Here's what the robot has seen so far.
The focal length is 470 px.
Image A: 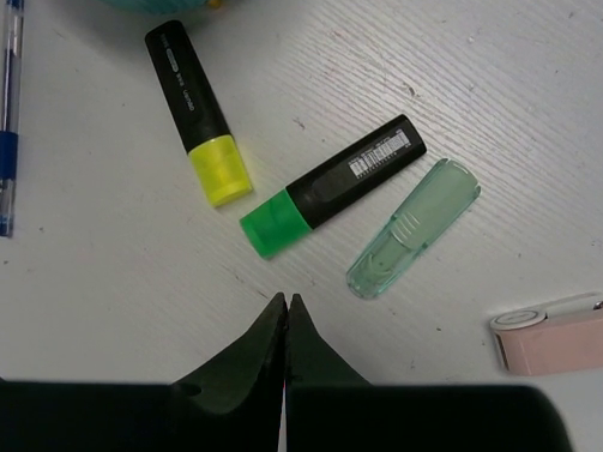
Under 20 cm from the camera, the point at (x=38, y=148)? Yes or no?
No.
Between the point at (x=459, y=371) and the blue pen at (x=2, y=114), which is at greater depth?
blue pen at (x=2, y=114)
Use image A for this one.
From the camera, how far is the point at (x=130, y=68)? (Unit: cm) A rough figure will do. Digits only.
28
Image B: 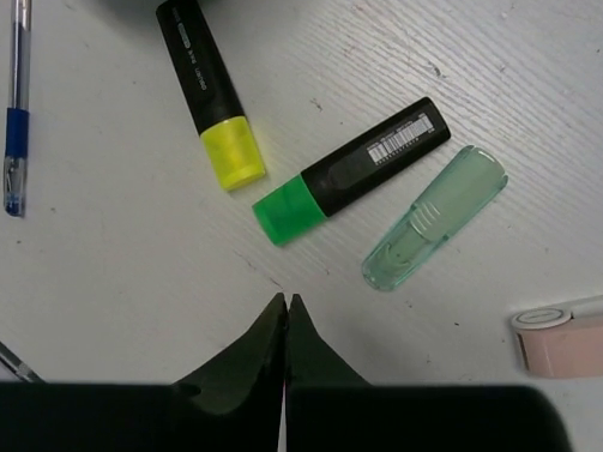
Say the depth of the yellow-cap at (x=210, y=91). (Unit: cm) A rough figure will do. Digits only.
25
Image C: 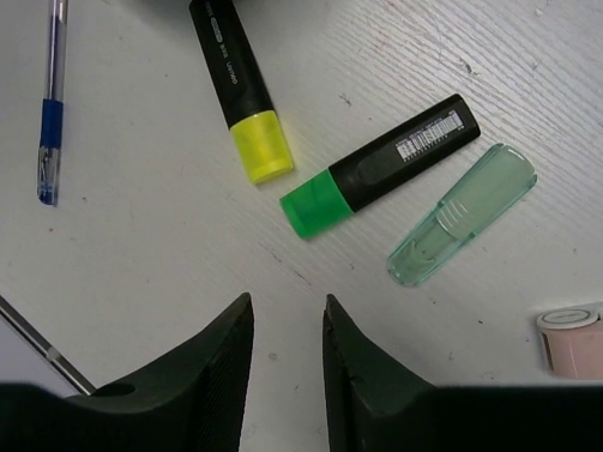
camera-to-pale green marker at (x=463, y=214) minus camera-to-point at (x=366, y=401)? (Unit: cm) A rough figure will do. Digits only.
16
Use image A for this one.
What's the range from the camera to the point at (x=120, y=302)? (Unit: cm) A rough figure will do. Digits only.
29
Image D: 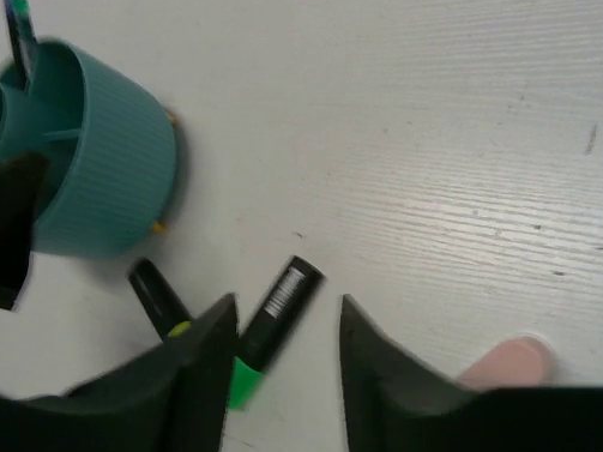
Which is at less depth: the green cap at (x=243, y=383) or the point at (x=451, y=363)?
point at (x=451, y=363)
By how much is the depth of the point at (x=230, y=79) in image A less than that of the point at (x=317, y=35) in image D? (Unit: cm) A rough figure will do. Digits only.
6
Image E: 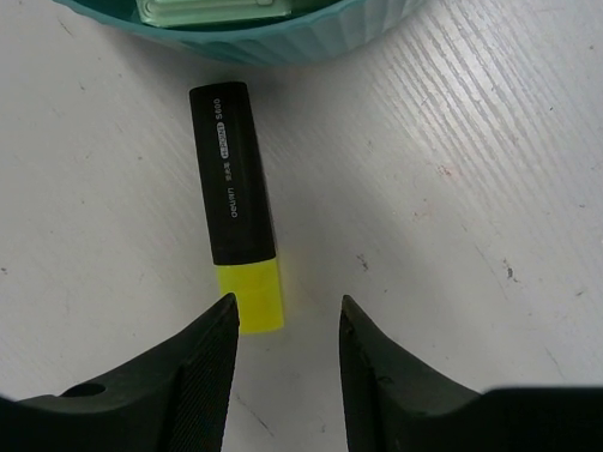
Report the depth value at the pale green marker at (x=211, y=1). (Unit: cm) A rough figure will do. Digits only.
14
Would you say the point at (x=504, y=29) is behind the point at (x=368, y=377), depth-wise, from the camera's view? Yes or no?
Yes.
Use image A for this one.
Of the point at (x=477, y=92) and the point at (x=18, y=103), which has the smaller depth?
point at (x=477, y=92)
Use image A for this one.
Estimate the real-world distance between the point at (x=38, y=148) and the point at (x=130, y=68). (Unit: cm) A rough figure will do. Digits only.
8
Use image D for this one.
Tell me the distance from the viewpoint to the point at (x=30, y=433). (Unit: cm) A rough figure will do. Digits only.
4
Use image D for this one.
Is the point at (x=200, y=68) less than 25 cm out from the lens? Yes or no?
No.
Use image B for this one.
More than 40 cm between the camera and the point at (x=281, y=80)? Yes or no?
No.
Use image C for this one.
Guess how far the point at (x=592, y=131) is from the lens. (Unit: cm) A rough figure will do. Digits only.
22
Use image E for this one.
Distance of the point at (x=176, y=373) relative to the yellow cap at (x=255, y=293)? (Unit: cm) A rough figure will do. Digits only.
12
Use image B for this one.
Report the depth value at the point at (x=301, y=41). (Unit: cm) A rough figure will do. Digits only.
25
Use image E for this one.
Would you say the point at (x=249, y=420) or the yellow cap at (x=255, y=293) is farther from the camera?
point at (x=249, y=420)
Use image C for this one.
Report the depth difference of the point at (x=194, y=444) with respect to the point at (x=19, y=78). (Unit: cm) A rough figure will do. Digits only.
-24
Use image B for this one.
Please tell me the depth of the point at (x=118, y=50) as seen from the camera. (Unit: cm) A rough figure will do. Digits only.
28
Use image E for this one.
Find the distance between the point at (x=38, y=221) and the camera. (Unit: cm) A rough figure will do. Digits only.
22
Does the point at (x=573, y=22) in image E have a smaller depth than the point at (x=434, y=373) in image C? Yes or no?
Yes.
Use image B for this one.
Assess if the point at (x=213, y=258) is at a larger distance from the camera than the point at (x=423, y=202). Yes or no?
Yes.
